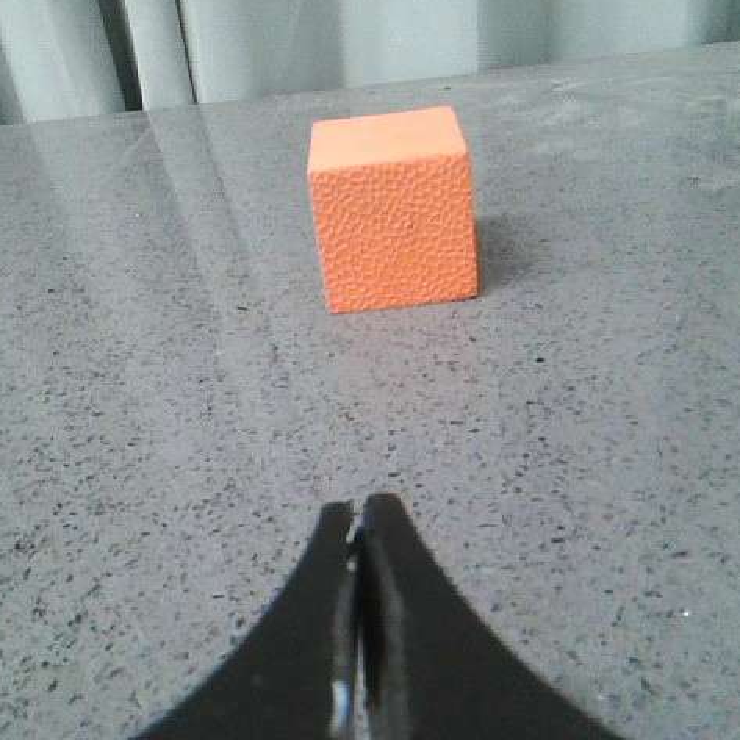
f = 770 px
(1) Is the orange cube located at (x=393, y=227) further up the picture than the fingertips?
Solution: Yes.
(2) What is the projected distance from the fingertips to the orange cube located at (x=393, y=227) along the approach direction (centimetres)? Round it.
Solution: About 19 centimetres.
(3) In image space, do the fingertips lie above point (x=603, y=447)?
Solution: No.
